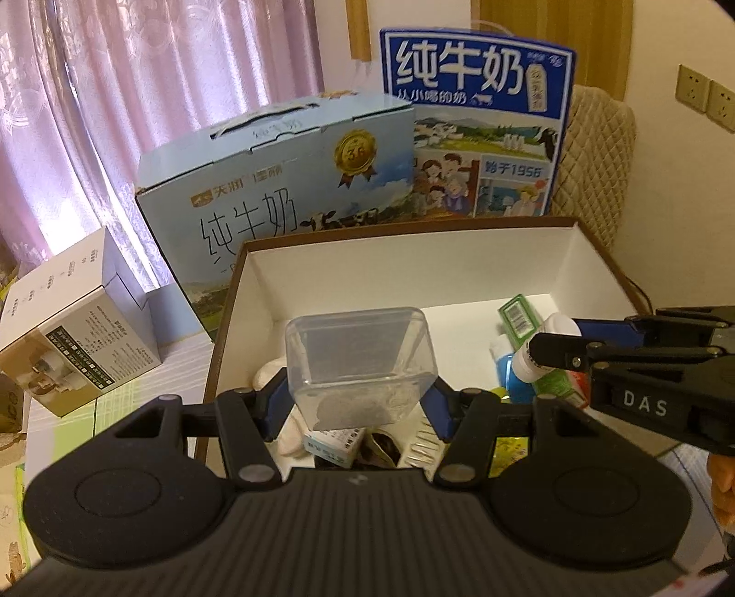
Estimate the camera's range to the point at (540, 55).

~10.9 in

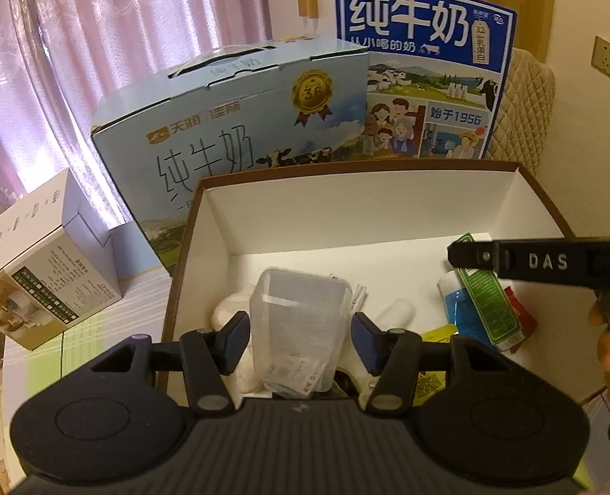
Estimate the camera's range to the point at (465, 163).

~10.5 in

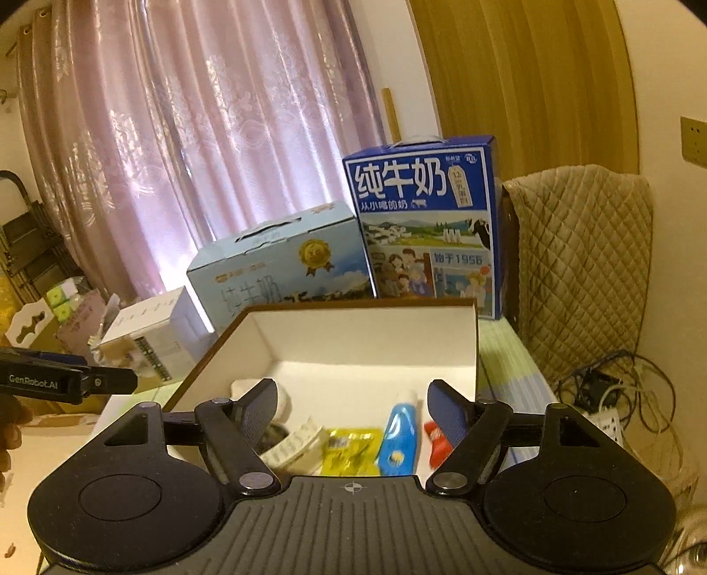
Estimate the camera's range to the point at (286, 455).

~13.6 in

